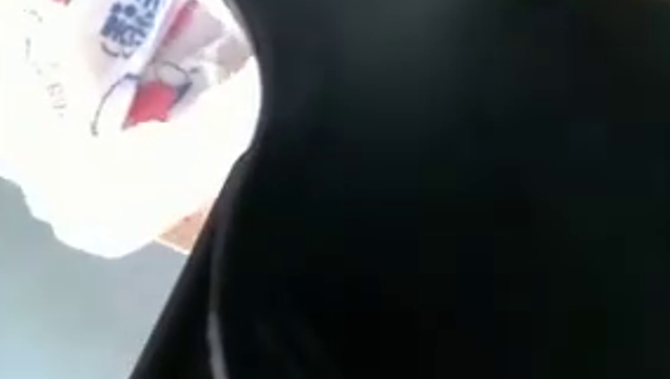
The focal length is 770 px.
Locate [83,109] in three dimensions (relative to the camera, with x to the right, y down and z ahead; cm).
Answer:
(-18.4, -5.8, 56.4)

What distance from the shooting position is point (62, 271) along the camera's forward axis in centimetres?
151.0

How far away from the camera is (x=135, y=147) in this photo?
43.8 cm

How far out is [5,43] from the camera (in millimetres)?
547

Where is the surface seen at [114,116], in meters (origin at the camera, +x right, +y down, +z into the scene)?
(-0.158, -0.052, 0.553)

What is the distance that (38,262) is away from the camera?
5.064 ft

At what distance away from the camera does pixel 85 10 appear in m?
0.579

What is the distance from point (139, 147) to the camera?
1.436 ft

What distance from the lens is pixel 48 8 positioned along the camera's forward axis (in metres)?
0.578

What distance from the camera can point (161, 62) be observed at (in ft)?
1.808

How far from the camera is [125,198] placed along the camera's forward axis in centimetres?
47.3
